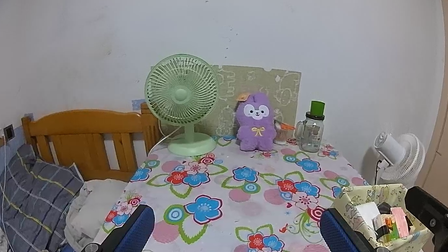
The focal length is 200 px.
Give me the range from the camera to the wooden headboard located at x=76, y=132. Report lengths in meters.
0.728 meters.
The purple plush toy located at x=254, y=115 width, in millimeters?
Probably around 126 millimeters.
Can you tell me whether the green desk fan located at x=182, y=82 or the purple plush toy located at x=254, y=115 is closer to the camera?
The green desk fan.
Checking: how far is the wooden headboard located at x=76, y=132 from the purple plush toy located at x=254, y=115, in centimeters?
Straight line: 83.3 centimeters.
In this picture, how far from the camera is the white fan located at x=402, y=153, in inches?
I'd say 27.3 inches.
